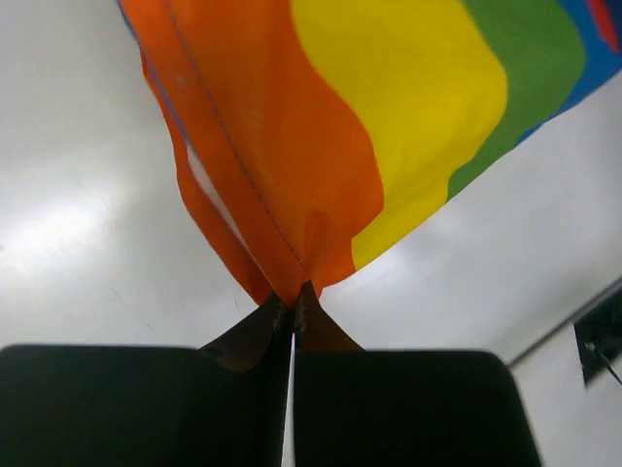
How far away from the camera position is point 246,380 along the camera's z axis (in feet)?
0.142

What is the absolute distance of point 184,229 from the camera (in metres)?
0.351

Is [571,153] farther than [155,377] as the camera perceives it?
Yes

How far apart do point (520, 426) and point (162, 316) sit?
1.187 ft

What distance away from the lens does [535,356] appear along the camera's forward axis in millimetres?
556

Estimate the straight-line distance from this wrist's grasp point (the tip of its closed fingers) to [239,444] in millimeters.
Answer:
97

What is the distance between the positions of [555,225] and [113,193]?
57.0 cm

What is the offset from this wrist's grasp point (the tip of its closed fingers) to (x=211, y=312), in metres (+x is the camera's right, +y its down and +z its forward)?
(-0.091, 0.057, 0.221)

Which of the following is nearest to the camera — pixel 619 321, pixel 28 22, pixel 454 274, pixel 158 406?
pixel 158 406

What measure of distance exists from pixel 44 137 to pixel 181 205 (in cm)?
11.7

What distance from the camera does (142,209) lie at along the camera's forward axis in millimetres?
336

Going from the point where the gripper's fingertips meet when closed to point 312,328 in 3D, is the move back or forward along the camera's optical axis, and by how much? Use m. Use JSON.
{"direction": "back", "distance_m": 0.058}

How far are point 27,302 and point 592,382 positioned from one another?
30.91 inches

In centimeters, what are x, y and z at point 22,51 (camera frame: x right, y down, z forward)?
(-22.2, -14.3, 29.1)

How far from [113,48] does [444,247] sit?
15.91 inches

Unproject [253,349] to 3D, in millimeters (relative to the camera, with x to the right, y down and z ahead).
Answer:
(-12, 23, 77)

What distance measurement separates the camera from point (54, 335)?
32.1cm

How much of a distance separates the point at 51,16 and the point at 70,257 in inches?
7.52

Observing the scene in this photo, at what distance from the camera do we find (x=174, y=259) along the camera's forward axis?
0.351 meters

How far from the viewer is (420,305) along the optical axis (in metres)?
0.469

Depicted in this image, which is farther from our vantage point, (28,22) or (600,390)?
(600,390)

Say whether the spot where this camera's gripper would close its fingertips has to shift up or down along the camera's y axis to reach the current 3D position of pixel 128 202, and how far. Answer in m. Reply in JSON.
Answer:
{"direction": "up", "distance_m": 0.046}

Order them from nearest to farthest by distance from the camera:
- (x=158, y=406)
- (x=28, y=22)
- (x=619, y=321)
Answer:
1. (x=158, y=406)
2. (x=28, y=22)
3. (x=619, y=321)

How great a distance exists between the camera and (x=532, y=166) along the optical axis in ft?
1.696

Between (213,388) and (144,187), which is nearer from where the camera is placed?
(213,388)

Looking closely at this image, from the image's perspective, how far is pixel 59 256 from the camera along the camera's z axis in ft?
1.034

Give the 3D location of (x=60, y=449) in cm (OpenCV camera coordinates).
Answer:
(-1.9, 1.6, 2.9)
